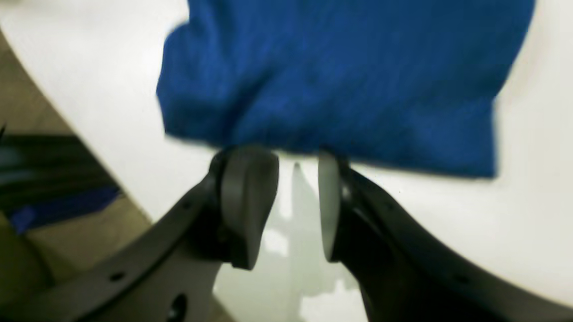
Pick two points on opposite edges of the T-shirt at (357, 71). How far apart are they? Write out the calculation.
True size: about 21.5 cm
Edge pixels: (164, 48), (500, 88)
Size in pixels = sqrt((500 - 164)^2 + (88 - 48)^2) = 338 px
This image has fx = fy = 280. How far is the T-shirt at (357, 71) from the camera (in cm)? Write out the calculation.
Distance = focal length * true size / size in pixels = 280 * 21.5 / 338 = 17.8 cm
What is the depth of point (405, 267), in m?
0.06
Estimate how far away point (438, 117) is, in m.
0.17
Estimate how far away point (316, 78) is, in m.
0.18
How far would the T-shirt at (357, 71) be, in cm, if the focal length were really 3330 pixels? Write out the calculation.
Distance = focal length * true size / size in pixels = 3330 * 21.5 / 338 = 211.8 cm
